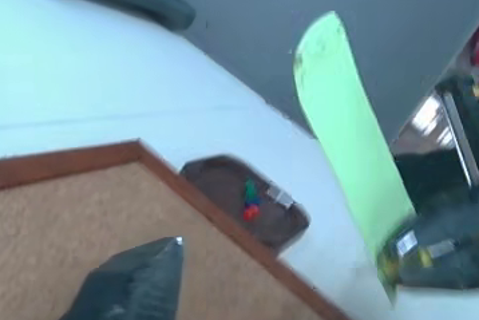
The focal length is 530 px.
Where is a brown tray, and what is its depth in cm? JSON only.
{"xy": [221, 176], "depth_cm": 39.1}
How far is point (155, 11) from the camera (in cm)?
71.8
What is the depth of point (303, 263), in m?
0.374
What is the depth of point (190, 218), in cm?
31.4
